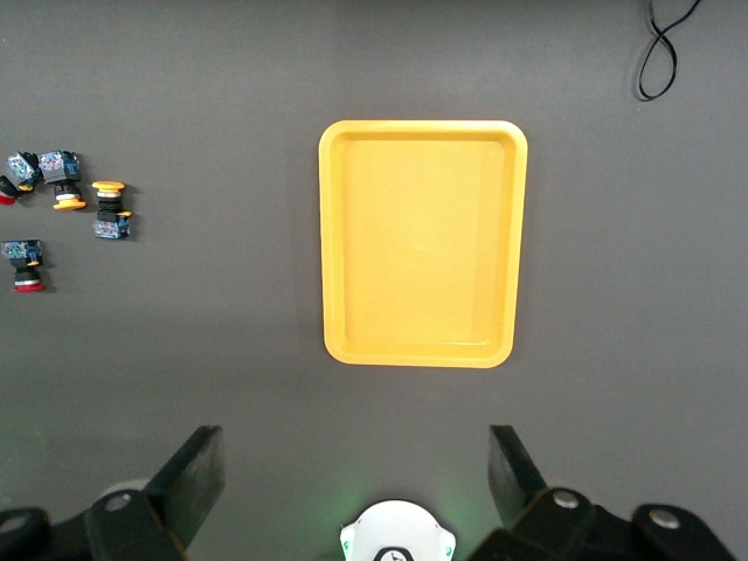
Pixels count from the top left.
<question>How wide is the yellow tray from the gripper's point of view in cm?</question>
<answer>approximately 26.4cm</answer>
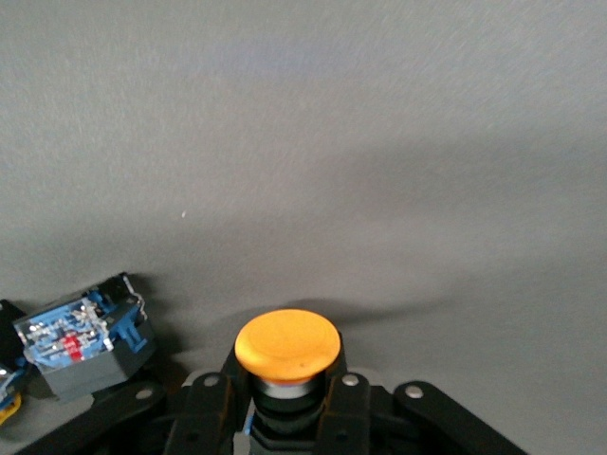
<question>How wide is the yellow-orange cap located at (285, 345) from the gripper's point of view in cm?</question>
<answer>approximately 3.8cm</answer>
